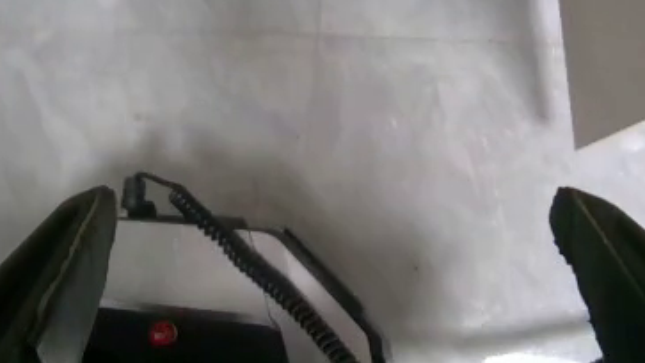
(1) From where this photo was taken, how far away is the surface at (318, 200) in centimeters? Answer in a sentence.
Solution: Along the camera's viewing axis, the surface at (318, 200) is 85.3 cm out.
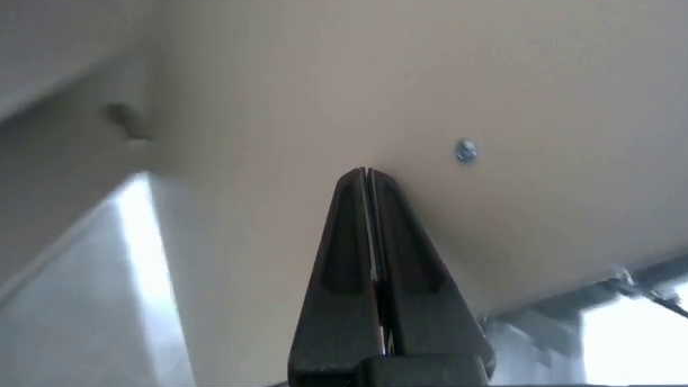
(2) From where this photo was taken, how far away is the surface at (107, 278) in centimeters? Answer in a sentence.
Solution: Along the camera's viewing axis, the surface at (107, 278) is 64.1 cm out.
